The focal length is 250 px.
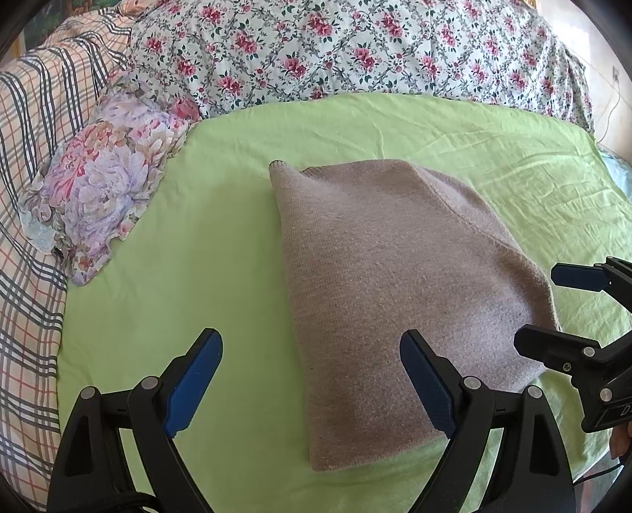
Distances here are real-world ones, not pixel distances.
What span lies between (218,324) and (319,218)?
0.461 ft

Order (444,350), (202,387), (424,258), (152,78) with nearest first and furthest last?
(202,387) < (444,350) < (424,258) < (152,78)

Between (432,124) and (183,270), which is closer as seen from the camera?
(183,270)

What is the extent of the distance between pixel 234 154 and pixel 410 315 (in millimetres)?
393

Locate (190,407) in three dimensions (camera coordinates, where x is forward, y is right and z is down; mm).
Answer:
(69, -45, 54)

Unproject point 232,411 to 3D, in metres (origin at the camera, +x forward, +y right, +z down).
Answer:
(0.170, -0.070, 0.130)

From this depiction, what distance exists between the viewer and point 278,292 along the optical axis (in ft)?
0.791

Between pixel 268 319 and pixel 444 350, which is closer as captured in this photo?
pixel 444 350

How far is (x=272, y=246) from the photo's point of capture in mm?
280

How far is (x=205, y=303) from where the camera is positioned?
24.1 cm

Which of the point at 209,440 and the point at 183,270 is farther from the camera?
the point at 183,270

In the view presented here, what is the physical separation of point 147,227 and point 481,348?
46.1cm

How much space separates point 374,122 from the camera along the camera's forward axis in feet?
1.343

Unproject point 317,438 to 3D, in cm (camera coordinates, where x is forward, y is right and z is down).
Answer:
(13.4, 0.2, 12.2)

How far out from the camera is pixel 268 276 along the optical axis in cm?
25.5

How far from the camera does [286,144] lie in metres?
0.401

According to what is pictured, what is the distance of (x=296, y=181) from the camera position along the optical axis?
0.890 ft

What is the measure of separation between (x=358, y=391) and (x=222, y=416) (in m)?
0.122

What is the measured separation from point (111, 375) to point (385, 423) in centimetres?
28.7

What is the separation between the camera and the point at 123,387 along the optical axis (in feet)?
0.588

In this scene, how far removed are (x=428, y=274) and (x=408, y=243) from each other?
3.3cm

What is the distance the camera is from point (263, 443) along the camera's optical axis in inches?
6.00

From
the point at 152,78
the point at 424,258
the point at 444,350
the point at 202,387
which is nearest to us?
the point at 202,387
